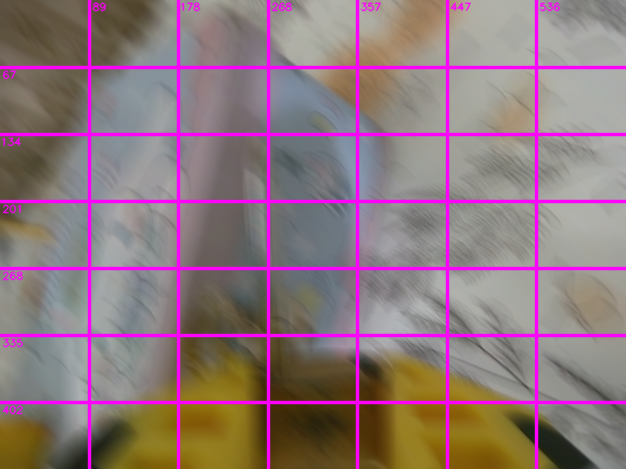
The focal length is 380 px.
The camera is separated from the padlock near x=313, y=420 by 7.6 cm.
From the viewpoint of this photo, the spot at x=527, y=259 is 11.4 cm away.
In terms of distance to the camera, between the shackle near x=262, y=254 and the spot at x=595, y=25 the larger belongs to the spot at x=595, y=25.
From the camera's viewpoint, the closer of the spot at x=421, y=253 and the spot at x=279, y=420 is the spot at x=279, y=420.
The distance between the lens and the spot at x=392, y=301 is 14.1 cm.
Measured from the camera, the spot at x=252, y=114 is 10.1 cm away.
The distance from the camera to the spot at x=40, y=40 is 39.8 cm.
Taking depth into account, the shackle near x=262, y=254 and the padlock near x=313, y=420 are 3.5 cm apart.
